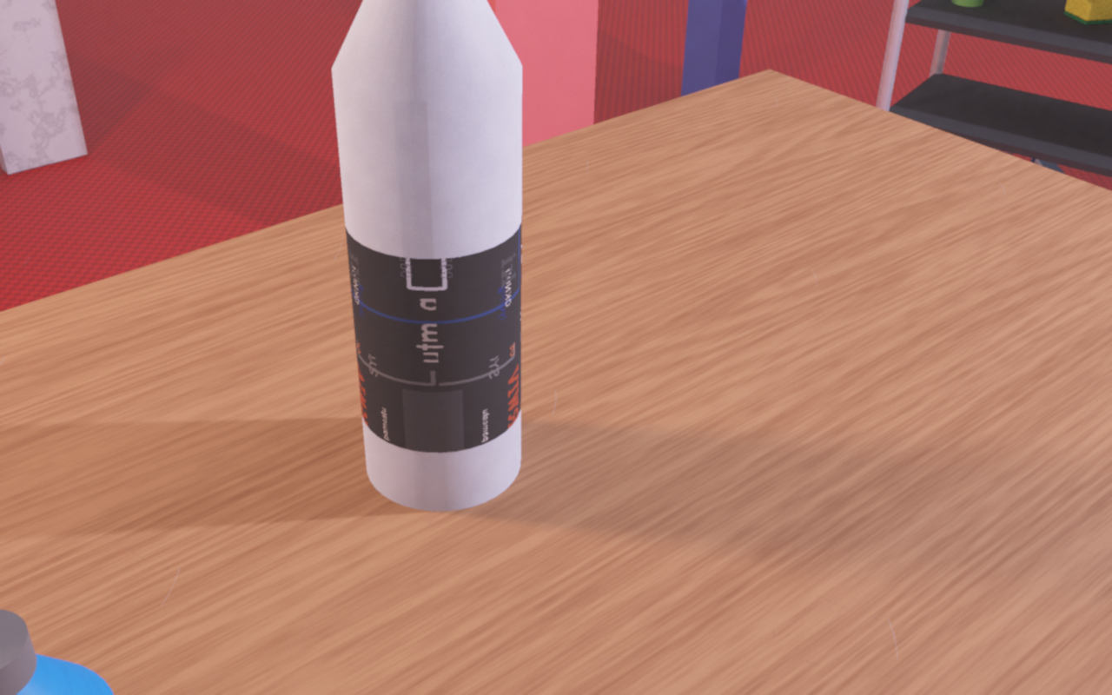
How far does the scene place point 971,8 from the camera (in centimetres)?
189.1

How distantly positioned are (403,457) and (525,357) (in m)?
0.165

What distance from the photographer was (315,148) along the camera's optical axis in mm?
2643

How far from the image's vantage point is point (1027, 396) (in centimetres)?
73.6

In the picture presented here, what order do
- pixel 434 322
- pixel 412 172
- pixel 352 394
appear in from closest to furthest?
pixel 412 172 < pixel 434 322 < pixel 352 394

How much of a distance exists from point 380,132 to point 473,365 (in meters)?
0.131

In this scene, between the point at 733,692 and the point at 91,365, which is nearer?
the point at 733,692

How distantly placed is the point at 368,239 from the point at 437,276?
3.7 cm

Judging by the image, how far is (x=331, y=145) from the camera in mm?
2657

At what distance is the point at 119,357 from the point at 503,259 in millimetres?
318

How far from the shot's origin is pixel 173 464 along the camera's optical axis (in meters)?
0.664

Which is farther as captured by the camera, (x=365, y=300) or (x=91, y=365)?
(x=91, y=365)

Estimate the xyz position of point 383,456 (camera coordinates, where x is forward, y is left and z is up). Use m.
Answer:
(0.627, 0.092, -0.058)

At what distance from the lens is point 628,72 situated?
309.9cm

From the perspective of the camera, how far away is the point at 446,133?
0.517m

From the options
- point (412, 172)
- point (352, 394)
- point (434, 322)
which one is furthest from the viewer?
point (352, 394)

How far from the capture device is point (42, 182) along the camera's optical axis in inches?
96.99

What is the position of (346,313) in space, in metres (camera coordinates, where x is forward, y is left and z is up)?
(0.805, 0.144, 0.024)

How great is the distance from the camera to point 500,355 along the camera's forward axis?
1.965 ft

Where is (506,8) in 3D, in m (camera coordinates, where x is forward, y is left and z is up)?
(1.777, 0.074, 0.515)

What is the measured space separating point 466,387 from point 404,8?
7.46 inches

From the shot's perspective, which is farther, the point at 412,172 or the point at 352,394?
the point at 352,394

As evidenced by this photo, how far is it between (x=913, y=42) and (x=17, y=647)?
11.049 feet
